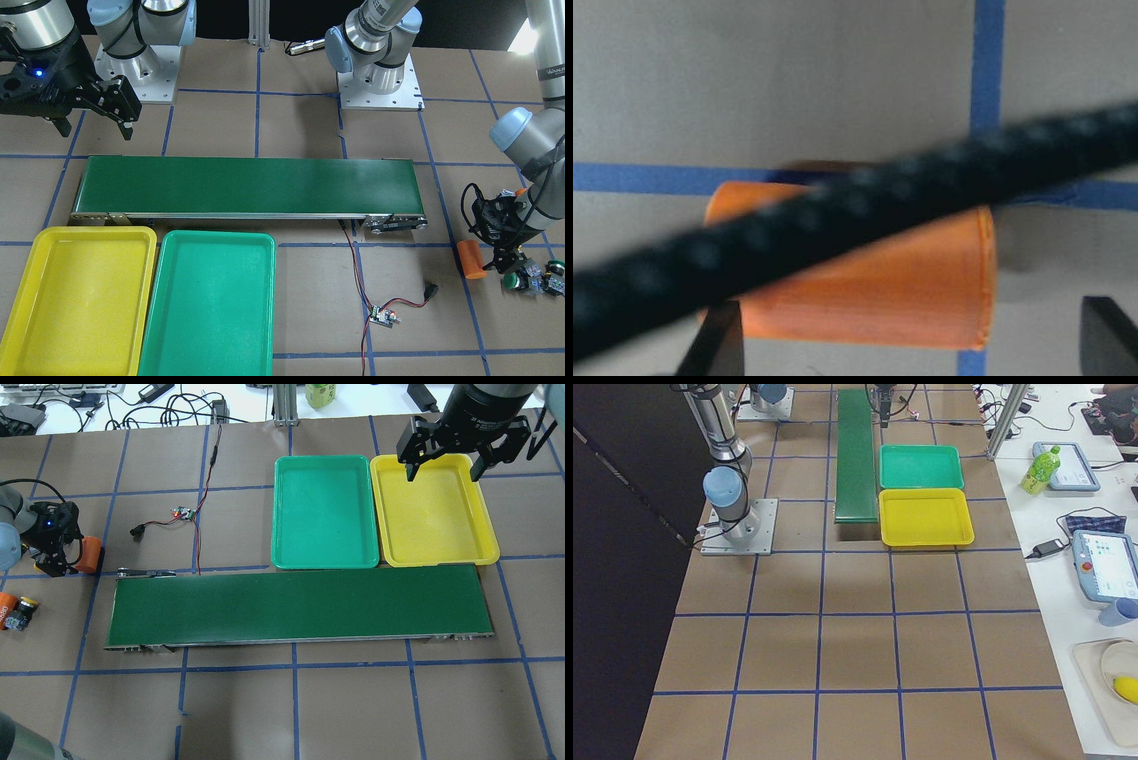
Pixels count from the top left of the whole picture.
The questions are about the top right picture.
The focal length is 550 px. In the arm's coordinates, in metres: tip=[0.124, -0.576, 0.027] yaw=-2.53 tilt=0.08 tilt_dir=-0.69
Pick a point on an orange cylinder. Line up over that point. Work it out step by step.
Orange cylinder: pixel (873, 286)
Going straight down, the gripper lands at: (907, 312)
Gap right in the picture: about -0.010 m
Gap up in the picture: about 0.010 m
Picture right, in the arm's axes = (cos(yaw), sin(yaw)) = (cos(-2.53), sin(-2.53)) = (-0.819, -0.574)
Picture up, in the arm's axes = (-sin(yaw), cos(yaw)) = (0.574, -0.819)
Move = gap right * picture right + gap up * picture up = -0.010 * (-0.819, -0.574) + 0.010 * (0.574, -0.819) = (0.014, -0.002) m
Goal = tip + move = (0.124, -0.576) + (0.014, -0.002) = (0.138, -0.578) m
Length of the move = sqrt(0.014^2 + (-0.002)^2) = 0.014 m
Lined up before moving (within 0.02 m)? 0.014 < 0.02, so yes
